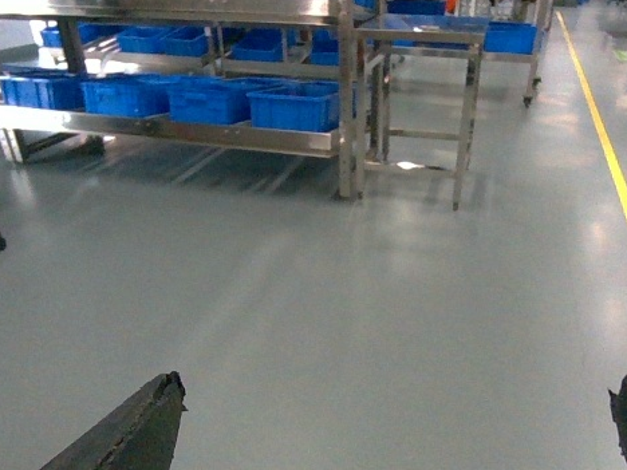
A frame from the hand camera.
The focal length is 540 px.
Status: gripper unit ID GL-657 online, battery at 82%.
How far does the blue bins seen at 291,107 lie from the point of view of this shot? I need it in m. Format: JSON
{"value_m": 2.36}
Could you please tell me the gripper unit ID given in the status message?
GL-657
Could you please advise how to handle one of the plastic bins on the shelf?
Please grip the bin firmly by its rim and keep it level while sliding it out, in case there is something inside.
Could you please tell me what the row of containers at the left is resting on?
The blue bins are resting on a metal shelf.
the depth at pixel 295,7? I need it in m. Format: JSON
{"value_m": 2.16}
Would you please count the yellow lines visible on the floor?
There is one yellow line on the floor.
